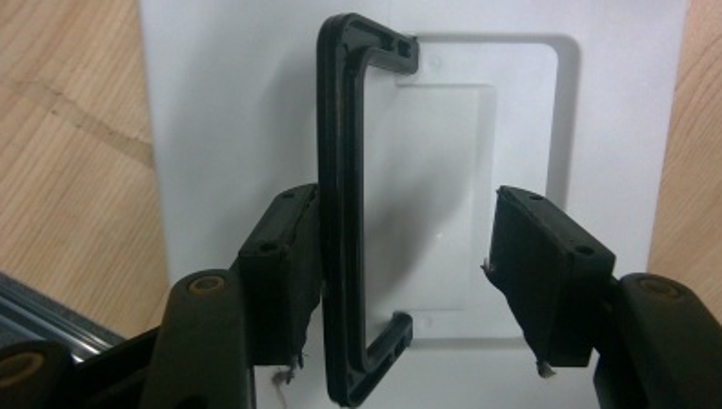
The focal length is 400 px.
deeper object, the spot at pixel (282, 9) vs the spot at pixel (333, 173): the spot at pixel (282, 9)
distance from camera to the spot at pixel (559, 404): 16 cm
the spot at pixel (633, 31)/the spot at pixel (599, 339) farther from lens: the spot at pixel (633, 31)
the spot at pixel (648, 308) depth estimate: 6 cm
the spot at pixel (648, 308) distance from the spot at pixel (624, 182): 9 cm
dist the spot at pixel (633, 31) to the spot at pixel (559, 404): 14 cm
distance the spot at pixel (282, 9) to the spot at pixel (599, 339): 11 cm
lens-to-spot at pixel (624, 182) distance: 13 cm
